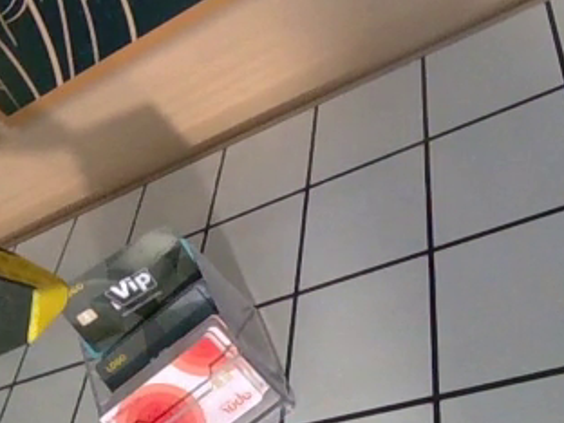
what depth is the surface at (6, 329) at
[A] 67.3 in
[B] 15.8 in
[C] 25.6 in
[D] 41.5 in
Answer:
[B] 15.8 in
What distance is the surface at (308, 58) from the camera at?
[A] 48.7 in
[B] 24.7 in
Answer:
[B] 24.7 in
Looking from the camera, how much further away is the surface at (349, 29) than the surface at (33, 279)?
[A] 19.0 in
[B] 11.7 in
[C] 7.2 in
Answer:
[C] 7.2 in
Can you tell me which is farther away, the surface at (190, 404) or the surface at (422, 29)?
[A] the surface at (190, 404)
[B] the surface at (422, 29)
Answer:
[B] the surface at (422, 29)
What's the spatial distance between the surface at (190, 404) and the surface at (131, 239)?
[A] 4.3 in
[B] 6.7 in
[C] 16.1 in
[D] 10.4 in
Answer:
[D] 10.4 in
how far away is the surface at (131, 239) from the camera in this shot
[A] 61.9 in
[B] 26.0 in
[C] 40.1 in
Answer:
[B] 26.0 in
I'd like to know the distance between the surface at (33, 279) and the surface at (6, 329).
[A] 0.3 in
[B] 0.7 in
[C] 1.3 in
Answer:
[C] 1.3 in
